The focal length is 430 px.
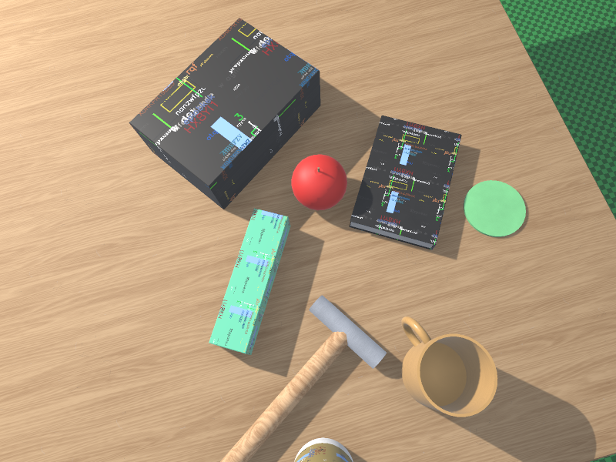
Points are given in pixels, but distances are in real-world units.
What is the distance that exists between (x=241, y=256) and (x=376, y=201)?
0.658 feet

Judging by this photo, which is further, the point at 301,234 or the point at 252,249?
the point at 301,234

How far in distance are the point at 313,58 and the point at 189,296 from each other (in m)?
0.431

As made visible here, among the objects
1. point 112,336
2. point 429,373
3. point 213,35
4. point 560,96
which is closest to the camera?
point 429,373

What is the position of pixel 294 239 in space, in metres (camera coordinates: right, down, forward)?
(-0.019, 0.012, 0.618)

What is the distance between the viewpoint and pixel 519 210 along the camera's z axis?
61.2 cm

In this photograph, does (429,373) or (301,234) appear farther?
(301,234)

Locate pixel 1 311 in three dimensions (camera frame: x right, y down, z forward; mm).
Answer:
(-430, 113, 604)

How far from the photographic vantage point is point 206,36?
0.736m

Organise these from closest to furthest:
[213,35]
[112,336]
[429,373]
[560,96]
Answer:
[429,373] < [112,336] < [213,35] < [560,96]

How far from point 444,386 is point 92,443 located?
45.3 cm

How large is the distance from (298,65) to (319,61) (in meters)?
0.117

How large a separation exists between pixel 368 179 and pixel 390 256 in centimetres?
11.3

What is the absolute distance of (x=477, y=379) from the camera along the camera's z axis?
19.86 inches

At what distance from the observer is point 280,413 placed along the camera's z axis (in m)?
0.525

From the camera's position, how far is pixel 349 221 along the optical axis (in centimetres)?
59.6

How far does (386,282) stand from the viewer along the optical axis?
593 millimetres

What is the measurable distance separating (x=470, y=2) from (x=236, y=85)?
441mm

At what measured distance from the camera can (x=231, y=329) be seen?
54.2 centimetres

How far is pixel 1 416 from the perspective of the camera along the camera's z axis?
0.562 m

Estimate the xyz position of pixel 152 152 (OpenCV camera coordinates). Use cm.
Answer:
(-24.2, -12.2, 67.1)

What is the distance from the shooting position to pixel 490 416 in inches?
21.09
